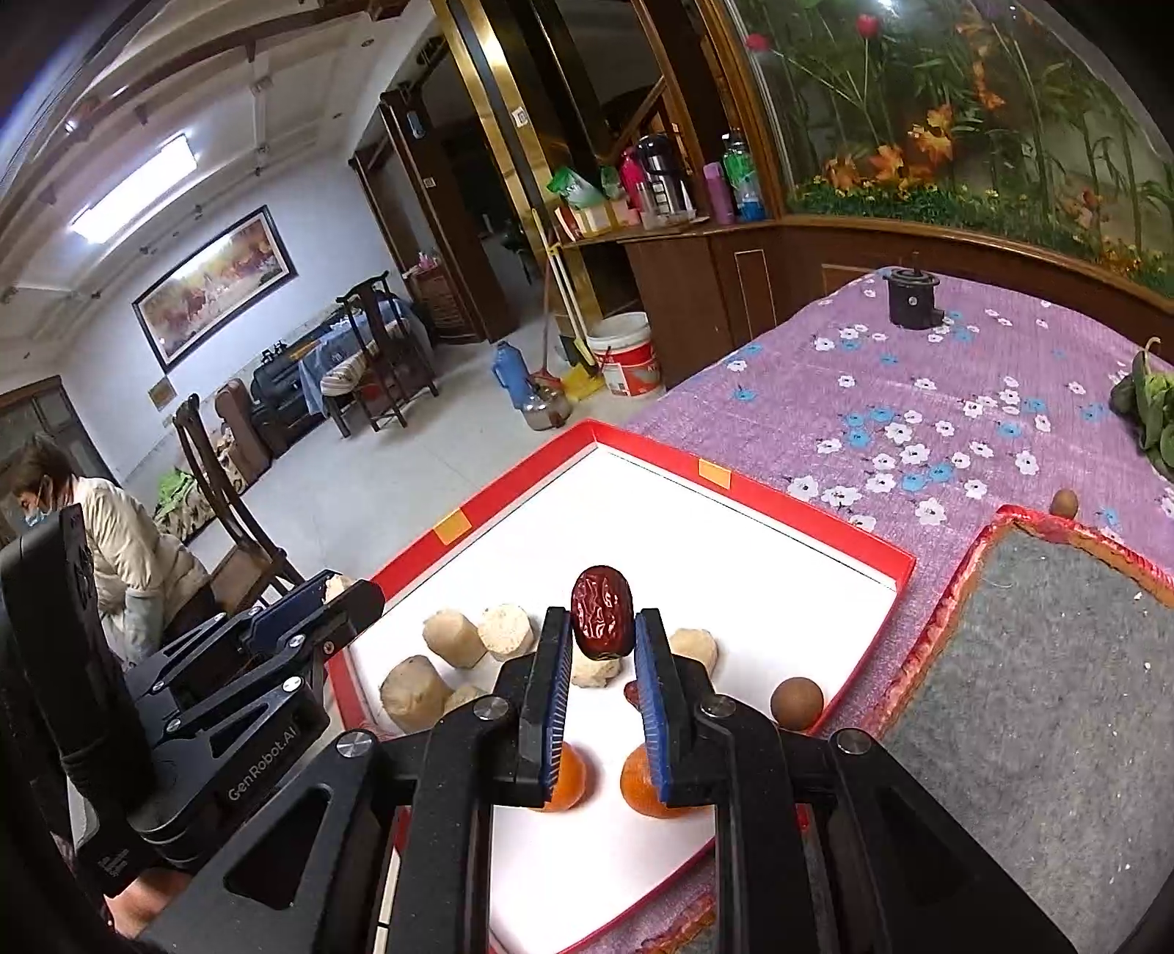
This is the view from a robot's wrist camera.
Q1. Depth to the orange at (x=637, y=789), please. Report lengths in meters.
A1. Estimated at 0.145 m.

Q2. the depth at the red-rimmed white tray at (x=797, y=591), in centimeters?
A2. 21.7 cm from the camera.

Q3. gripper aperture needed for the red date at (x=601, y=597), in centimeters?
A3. It's about 1.6 cm across.

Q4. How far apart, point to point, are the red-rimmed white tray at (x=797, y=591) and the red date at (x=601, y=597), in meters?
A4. Around 0.143 m, point to point.

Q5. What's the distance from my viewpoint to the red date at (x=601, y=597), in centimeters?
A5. Around 11.9 cm.

